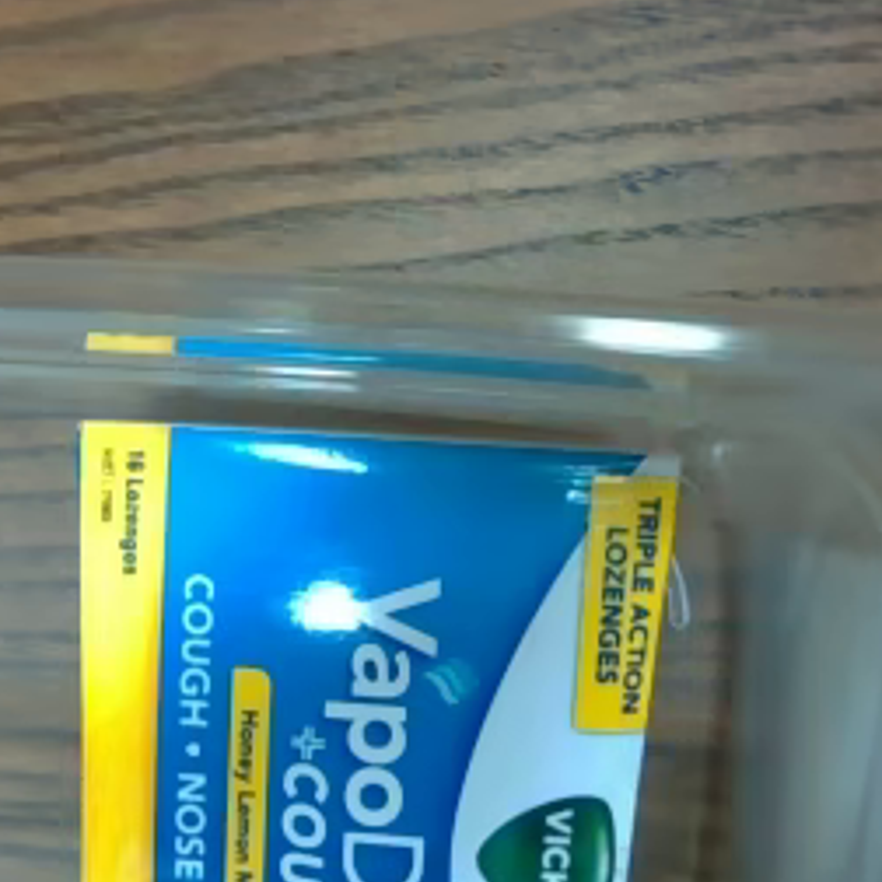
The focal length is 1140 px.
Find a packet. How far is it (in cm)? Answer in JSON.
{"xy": [376, 600], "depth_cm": 15.2}
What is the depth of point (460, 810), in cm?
15.5
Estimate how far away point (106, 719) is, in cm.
15.8
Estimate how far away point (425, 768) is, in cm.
15.5
